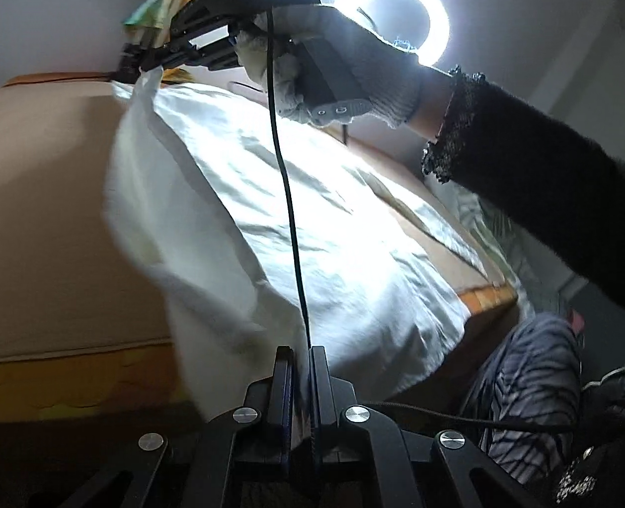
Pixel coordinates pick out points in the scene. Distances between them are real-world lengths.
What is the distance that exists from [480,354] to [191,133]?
0.842 m

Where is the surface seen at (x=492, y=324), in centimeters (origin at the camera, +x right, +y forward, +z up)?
(45.6, 65.9, -16.9)

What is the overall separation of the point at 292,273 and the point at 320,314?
41 millimetres

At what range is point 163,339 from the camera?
0.529ft

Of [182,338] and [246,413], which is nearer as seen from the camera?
[246,413]

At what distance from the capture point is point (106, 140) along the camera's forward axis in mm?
270

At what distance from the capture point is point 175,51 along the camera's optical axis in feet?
0.657

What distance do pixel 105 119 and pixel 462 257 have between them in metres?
0.664

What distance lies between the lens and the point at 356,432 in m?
0.070

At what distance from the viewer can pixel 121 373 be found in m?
0.135

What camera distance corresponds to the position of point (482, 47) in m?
0.743

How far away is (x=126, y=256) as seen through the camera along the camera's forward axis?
18.7cm

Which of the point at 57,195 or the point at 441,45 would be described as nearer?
the point at 57,195

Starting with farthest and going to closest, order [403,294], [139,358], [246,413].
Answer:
[403,294], [139,358], [246,413]

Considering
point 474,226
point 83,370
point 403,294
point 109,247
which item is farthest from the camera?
point 474,226

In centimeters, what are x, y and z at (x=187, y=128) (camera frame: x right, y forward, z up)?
(-15.2, 33.2, 15.7)

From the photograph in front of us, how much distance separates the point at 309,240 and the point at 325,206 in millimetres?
91

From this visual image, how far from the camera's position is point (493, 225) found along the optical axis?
1.054 meters

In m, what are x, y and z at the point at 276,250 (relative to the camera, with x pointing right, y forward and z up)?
(-0.031, 0.262, 0.003)

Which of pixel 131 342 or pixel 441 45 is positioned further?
pixel 441 45

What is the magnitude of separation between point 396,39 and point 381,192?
1.287 feet

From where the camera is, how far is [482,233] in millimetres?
855

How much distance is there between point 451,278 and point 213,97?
516 mm
